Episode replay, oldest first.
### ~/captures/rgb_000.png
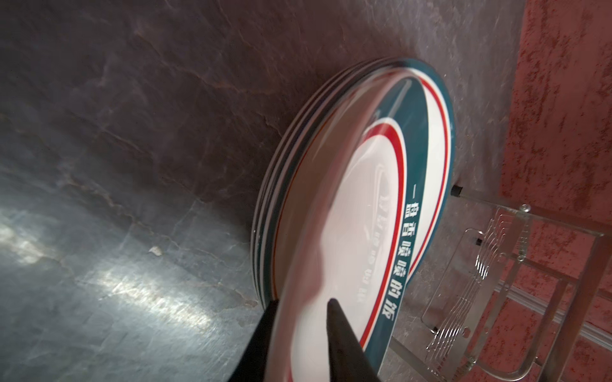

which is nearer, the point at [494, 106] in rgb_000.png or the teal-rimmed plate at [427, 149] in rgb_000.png The teal-rimmed plate at [427, 149] in rgb_000.png, by the look of it.
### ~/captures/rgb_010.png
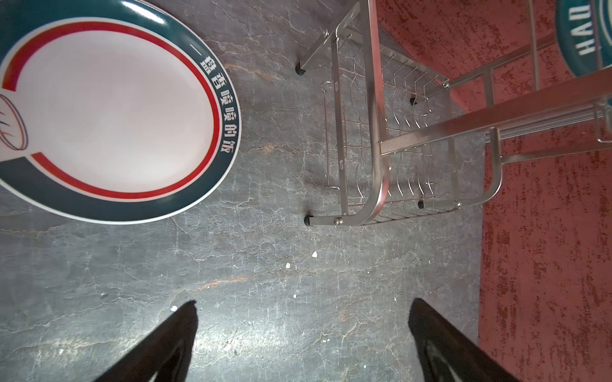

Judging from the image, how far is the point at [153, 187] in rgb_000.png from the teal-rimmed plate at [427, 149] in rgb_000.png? The distance is about 18.4 centimetres.
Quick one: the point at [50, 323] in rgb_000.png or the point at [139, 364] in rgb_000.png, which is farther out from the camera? I'd go with the point at [139, 364] in rgb_000.png.
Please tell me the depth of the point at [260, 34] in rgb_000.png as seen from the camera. The camera is 10.4 centimetres from the point at [260, 34] in rgb_000.png.
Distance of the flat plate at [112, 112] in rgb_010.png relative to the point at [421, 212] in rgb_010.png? Around 55.5 centimetres.
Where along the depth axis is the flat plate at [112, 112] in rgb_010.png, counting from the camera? Approximately 19.8 centimetres.
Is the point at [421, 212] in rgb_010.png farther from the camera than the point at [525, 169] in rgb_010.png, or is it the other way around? Looks like the point at [525, 169] in rgb_010.png.
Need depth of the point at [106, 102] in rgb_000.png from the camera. Around 8.0 centimetres.
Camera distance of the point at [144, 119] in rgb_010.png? Maybe 21.0 centimetres.
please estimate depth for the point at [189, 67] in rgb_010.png It's roughly 23.5 centimetres from the lens.
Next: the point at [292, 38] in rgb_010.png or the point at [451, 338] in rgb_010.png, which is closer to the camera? The point at [451, 338] in rgb_010.png, by the look of it.
